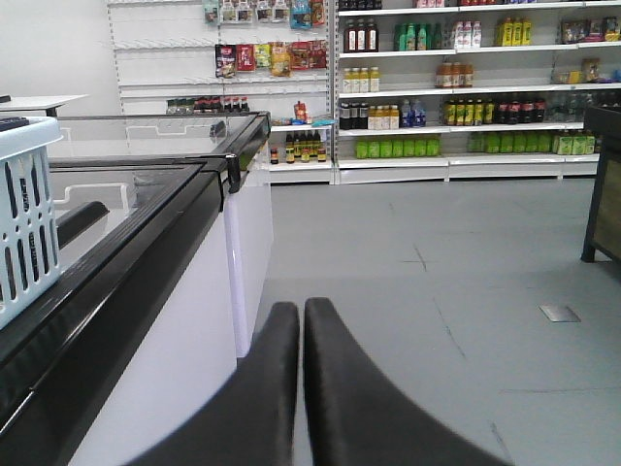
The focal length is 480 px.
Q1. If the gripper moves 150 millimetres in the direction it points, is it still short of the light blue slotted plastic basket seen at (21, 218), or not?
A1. Yep

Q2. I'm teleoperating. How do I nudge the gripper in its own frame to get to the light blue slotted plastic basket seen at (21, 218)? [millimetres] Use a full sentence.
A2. Using the gripper's own axes, the move from the fingertips to the light blue slotted plastic basket seen at (21, 218) is 219 millimetres left, 76 millimetres down and 263 millimetres forward.

